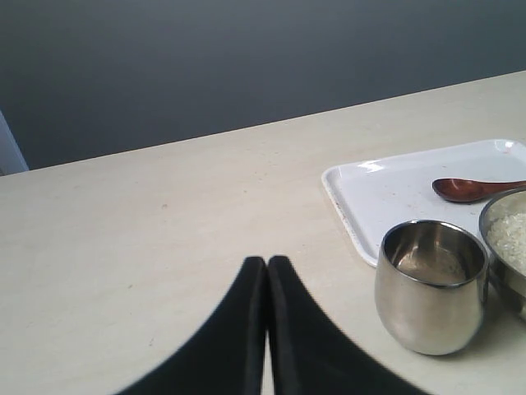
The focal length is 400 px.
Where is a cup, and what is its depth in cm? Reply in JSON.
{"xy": [431, 285], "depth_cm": 27.1}
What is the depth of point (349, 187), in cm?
51.9
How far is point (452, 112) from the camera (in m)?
0.680
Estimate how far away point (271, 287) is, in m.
0.096
